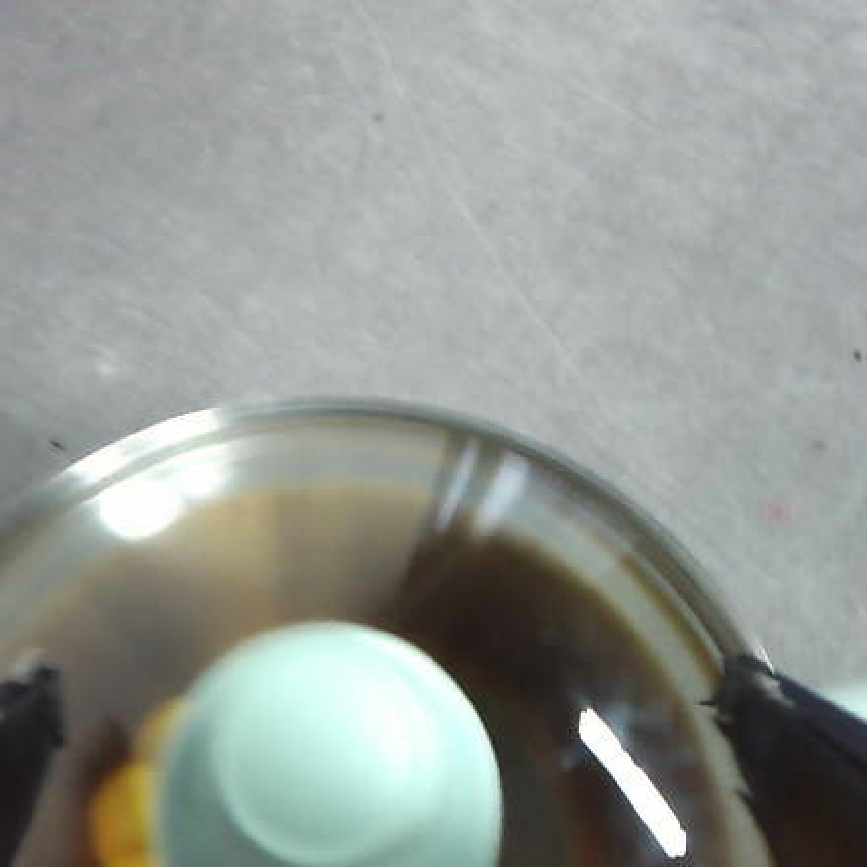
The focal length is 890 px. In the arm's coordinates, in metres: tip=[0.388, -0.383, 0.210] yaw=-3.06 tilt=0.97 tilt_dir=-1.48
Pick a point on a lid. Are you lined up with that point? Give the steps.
Lid: at (536, 594)
Spot straight below the gripper: (400, 688)
Gap right in the picture ≈ 0.025 m
Gap up in the picture ≈ 0.030 m
Picture right, in the arm's axes = (cos(yaw), sin(yaw)) = (cos(-3.06), sin(-3.06)) = (-0.997, -0.082)
Picture up, in the arm's axes = (-sin(yaw), cos(yaw)) = (0.082, -0.997)
Move = gap right * picture right + gap up * picture up = 0.025 * (-0.997, -0.082) + 0.030 * (0.082, -0.997) = (-0.022, -0.032) m
Goal = tip + move = (0.388, -0.383) + (-0.022, -0.032) = (0.366, -0.415) m
Distance to move = sqrt((-0.022)^2 + (-0.032)^2) = 0.039 m
Lined up (within 0.02 m)? 0.039 >= 0.02, so no
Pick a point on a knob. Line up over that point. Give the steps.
Knob: at (333, 791)
Spot straight below the gripper: (400, 688)
Gap right in the picture ≈ -0.007 m
Gap up in the picture ≈ -0.015 m
Picture right, in the arm's axes = (cos(yaw), sin(yaw)) = (cos(-3.06), sin(-3.06)) = (-0.997, -0.082)
Picture up, in the arm's axes = (-sin(yaw), cos(yaw)) = (0.082, -0.997)
Move = gap right * picture right + gap up * picture up = -0.007 * (-0.997, -0.082) + (-0.015) * (0.082, -0.997) = (0.006, 0.016) m
Goal = tip + move = (0.388, -0.383) + (0.006, 0.016) = (0.394, -0.367) m
Distance to move = sqrt(0.006^2 + 0.016^2) = 0.017 m
Lined up already (within 0.02 m)? 0.017 < 0.02, so yes
